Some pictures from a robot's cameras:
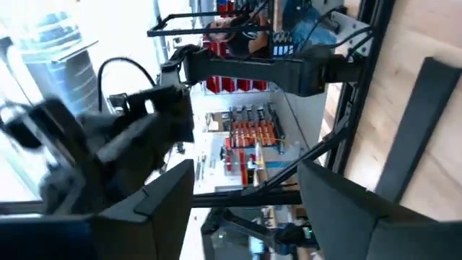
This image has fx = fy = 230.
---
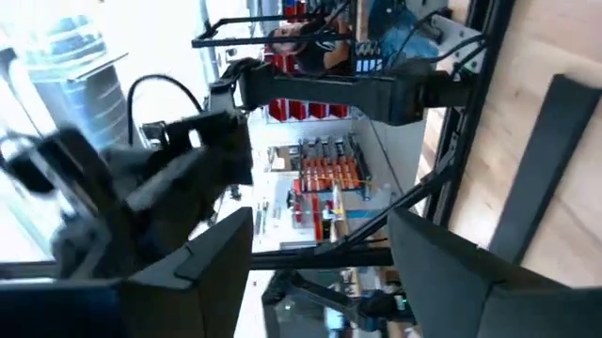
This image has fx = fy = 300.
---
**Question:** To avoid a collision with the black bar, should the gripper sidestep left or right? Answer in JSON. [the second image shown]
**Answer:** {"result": "left"}

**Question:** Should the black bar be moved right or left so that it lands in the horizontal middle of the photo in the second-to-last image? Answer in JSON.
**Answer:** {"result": "left"}

